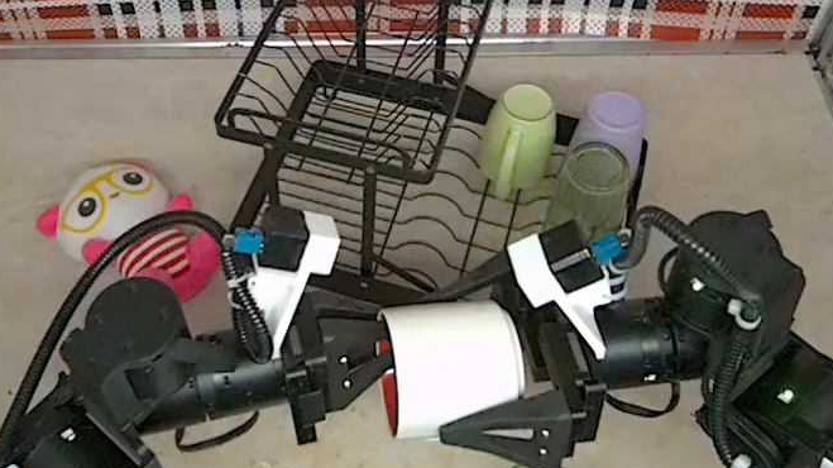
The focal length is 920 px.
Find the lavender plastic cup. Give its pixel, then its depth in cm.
(616, 115), 96.2 cm
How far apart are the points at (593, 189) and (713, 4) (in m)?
0.465
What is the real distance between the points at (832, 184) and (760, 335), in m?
0.651
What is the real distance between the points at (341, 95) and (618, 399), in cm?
60.9
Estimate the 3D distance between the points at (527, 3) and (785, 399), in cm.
78.3
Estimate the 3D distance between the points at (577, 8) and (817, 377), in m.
0.773
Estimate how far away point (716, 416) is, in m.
0.551
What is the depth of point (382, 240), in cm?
101.8
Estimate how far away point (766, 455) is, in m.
0.547
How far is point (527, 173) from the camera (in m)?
1.033
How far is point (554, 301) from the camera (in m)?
0.549
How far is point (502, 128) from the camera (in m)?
0.999
